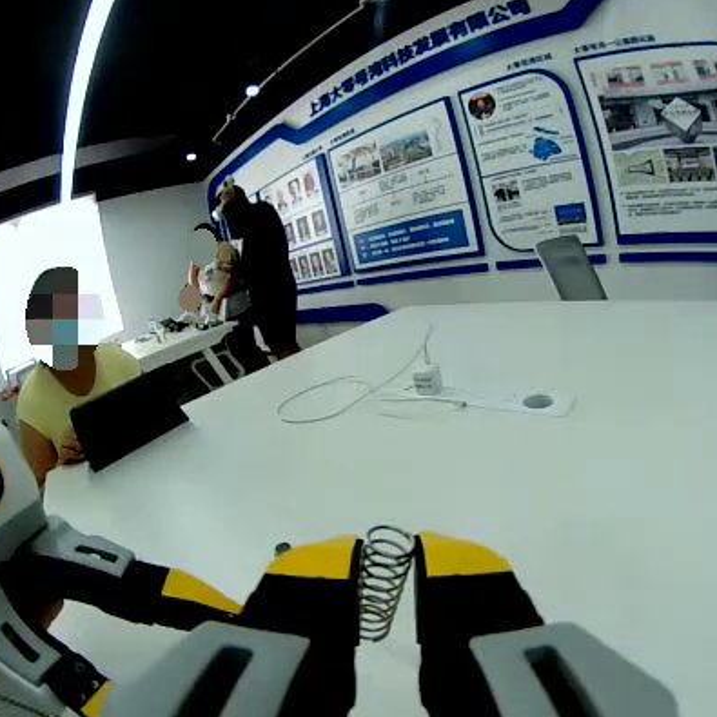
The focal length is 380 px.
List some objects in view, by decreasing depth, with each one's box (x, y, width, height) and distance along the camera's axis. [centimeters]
gray office chair: [535, 236, 71, 65], 124.7 cm
white charger: [412, 363, 31, 33], 54.7 cm
black laptop: [71, 372, 118, 100], 54.3 cm
white power strip: [378, 387, 196, 30], 46.6 cm

